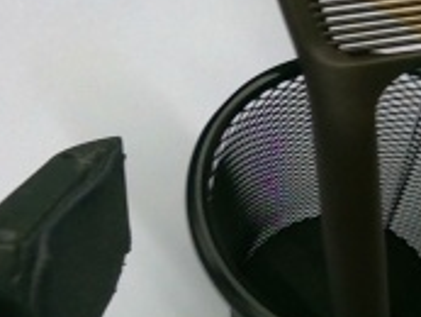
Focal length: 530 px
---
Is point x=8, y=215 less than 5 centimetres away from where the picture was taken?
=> no
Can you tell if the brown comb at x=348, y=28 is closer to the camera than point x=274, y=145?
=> yes
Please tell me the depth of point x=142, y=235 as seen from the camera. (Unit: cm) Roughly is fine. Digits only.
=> 24
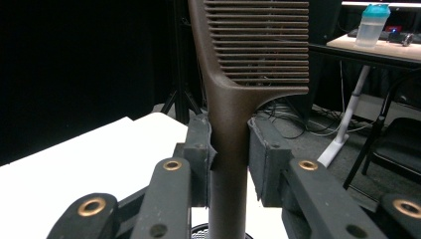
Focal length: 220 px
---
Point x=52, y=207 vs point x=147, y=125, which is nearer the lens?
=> point x=52, y=207
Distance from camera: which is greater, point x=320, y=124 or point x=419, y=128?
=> point x=320, y=124
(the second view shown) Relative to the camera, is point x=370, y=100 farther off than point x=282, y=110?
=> no
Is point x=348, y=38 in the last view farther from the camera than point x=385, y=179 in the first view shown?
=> yes
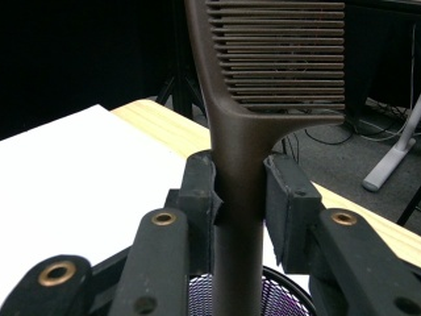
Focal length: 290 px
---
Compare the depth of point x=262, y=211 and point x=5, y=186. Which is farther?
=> point x=5, y=186
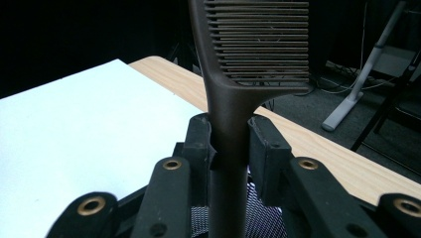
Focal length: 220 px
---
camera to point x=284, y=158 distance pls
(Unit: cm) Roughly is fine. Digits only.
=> 7
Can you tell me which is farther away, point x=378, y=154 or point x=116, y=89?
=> point x=378, y=154
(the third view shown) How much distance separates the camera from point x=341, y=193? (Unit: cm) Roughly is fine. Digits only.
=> 124
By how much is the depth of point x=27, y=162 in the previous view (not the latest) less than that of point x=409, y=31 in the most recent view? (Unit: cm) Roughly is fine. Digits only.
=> 73
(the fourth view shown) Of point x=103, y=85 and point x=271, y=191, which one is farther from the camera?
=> point x=103, y=85
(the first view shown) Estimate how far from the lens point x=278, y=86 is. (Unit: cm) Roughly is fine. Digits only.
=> 15
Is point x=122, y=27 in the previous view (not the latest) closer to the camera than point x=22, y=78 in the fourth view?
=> no
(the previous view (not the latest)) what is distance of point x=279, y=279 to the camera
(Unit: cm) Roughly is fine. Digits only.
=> 14
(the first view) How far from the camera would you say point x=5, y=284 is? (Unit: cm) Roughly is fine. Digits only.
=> 7
